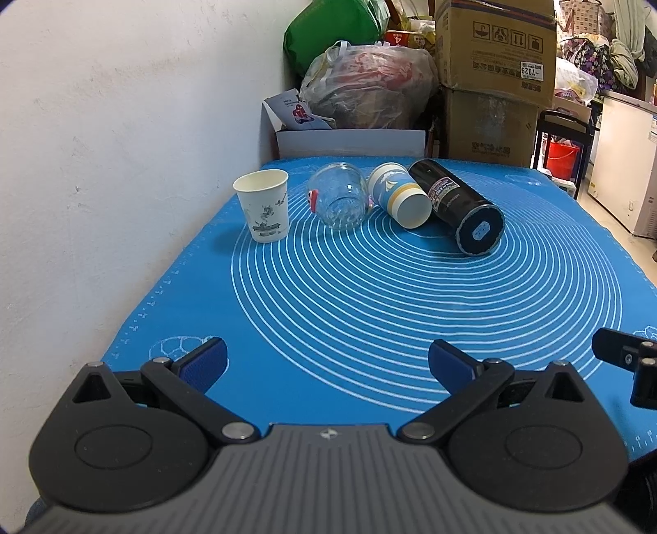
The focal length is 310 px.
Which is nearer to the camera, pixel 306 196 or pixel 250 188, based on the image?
pixel 250 188

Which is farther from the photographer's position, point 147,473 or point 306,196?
point 306,196

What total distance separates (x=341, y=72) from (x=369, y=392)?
0.759 meters

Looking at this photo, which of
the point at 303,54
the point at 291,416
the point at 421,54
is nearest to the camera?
the point at 291,416

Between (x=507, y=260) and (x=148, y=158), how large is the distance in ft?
1.543

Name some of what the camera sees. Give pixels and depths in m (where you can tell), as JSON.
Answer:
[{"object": "paper cup", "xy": [263, 210], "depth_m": 0.360}, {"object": "clear glass", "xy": [338, 199]}, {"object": "blue-and-yellow cup", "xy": [400, 199], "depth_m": 0.368}, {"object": "black tumbler", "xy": [455, 211], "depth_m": 0.329}, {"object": "plastic bag", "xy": [365, 88], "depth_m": 0.662}, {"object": "white wall", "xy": [102, 164], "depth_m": 0.256}]

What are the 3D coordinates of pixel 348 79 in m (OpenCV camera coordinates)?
(0.047, -0.480, 0.672)

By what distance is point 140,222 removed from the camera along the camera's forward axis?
1.085 feet

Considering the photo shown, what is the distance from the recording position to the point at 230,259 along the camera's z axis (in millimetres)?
369

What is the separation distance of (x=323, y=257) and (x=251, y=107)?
1.498 feet

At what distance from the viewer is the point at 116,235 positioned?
0.958 feet

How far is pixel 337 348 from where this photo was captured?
0.816ft

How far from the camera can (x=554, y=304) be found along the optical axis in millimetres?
261

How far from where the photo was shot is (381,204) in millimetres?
410

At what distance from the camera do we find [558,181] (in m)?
0.704

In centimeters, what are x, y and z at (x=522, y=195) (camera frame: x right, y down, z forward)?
(36.2, -13.8, 48.5)

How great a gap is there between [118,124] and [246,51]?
41.9cm

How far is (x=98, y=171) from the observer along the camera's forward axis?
0.252m
